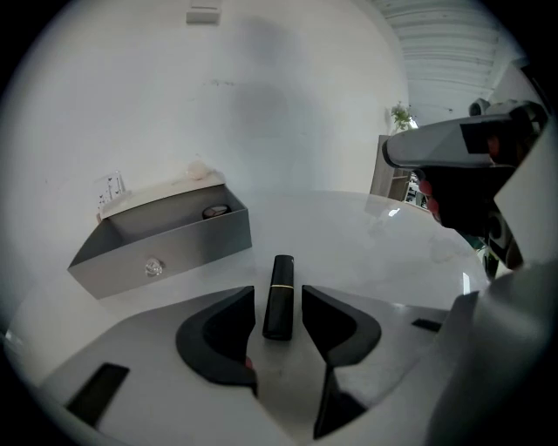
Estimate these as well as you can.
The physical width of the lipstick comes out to 18 mm.
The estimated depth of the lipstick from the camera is 90 mm.
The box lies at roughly 102 mm from the camera.
